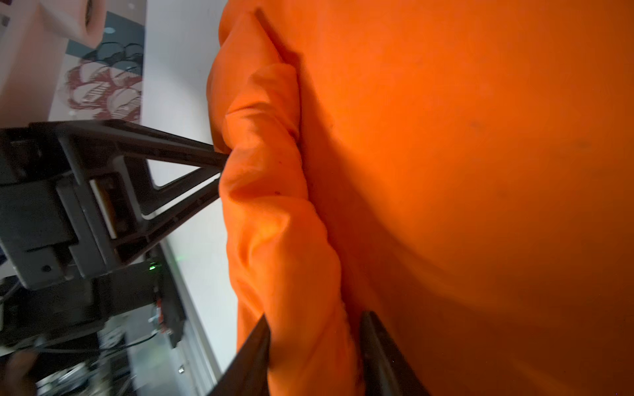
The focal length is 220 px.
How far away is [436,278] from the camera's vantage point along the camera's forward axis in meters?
0.082

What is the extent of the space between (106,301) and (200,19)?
0.339 meters

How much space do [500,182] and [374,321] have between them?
0.061 m

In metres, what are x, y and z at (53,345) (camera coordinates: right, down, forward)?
(-0.292, 0.154, 0.246)

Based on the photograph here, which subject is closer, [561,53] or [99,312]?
[561,53]

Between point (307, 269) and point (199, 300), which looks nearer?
point (307, 269)

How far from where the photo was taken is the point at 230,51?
0.400 feet

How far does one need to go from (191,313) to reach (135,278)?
0.102 metres

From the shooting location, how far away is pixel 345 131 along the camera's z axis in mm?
102

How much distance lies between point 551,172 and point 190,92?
309 mm

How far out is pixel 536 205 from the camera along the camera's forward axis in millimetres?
63

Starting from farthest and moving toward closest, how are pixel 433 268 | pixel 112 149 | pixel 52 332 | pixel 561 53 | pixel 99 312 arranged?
pixel 99 312 → pixel 52 332 → pixel 112 149 → pixel 433 268 → pixel 561 53

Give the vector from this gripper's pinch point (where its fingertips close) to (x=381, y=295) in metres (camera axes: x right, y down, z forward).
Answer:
(0.028, -0.009, 0.003)

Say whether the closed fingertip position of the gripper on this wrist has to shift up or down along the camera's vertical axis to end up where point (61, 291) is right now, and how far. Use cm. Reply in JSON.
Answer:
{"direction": "down", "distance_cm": 5.3}

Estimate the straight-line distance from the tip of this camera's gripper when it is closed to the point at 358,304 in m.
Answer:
0.020

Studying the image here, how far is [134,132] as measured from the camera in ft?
0.384

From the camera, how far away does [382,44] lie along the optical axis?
3.40 inches

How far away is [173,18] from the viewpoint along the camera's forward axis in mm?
286

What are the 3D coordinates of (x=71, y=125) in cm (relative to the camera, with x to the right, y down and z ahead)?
(-10.5, -2.8, 9.5)

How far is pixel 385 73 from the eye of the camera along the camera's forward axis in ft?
0.283

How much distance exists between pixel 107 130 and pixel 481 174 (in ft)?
0.508

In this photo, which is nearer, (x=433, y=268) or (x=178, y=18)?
(x=433, y=268)

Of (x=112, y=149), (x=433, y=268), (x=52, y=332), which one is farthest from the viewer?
(x=52, y=332)

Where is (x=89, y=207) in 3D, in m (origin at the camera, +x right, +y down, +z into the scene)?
(-0.098, 0.005, 0.096)

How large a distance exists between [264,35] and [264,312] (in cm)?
12.3

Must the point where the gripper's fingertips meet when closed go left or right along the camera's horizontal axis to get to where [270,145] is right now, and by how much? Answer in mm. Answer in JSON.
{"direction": "left", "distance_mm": 20}

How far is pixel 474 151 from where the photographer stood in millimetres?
70
